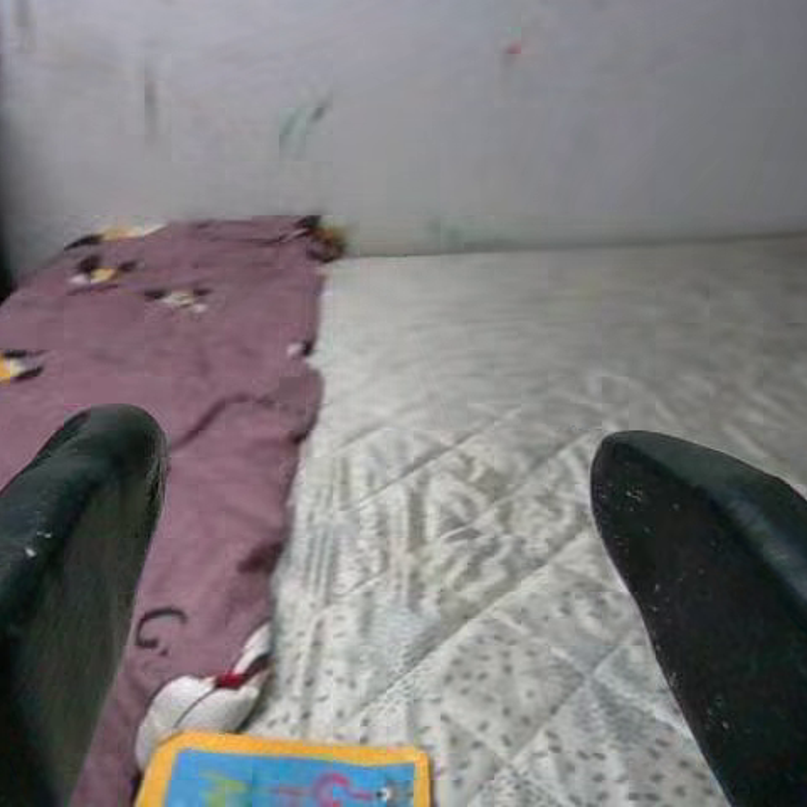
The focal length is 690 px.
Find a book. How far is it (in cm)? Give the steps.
Location: (284, 777)
Opposite edges: (147, 769), (431, 769)
Size in the image = 431 − 147 = 284 px
True size ≈ 18.7 cm
Depth = focal length × true size / size in the image = 690 × 18.7 / 284 = 45.4 cm
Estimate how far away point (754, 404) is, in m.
0.834
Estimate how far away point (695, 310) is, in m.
1.102
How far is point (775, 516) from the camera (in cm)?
6.8
